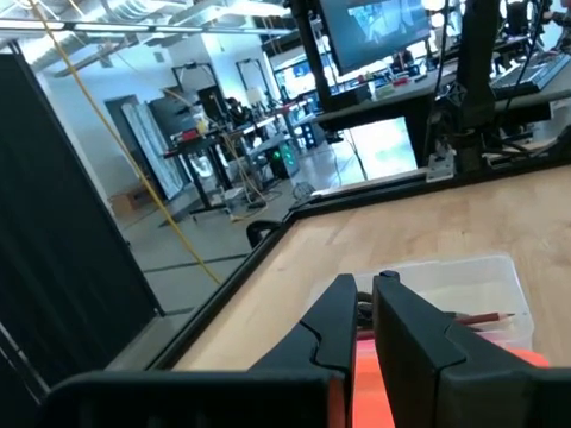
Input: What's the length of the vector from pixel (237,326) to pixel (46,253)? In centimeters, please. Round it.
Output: The distance is about 174 centimeters.
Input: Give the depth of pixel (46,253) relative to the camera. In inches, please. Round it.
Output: 75 inches, roughly.
